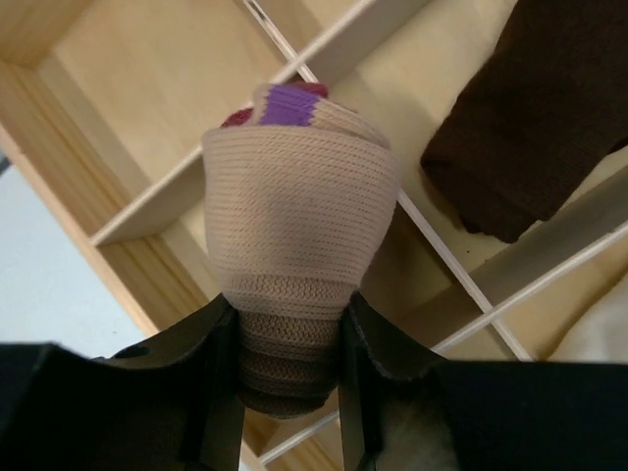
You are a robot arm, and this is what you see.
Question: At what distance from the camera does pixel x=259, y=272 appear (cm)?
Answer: The camera is 10.2 centimeters from pixel x=259, y=272.

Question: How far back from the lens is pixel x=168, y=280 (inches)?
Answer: Close to 7.1 inches.

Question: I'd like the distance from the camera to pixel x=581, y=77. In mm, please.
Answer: Its depth is about 114 millimeters.

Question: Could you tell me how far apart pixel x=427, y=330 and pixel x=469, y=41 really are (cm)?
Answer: Looks like 12.0 centimeters.

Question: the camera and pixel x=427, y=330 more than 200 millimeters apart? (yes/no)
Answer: No

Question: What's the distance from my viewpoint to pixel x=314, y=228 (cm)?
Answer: Its depth is about 9.8 centimeters.

